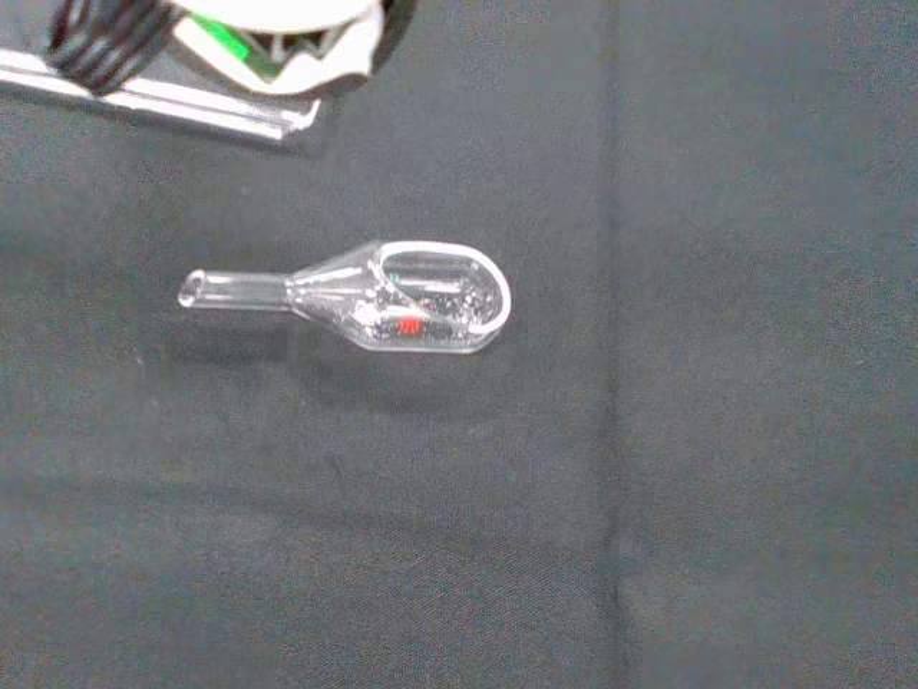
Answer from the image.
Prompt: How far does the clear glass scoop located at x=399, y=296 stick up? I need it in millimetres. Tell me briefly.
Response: In this pose, the height of the clear glass scoop located at x=399, y=296 is 19 mm.

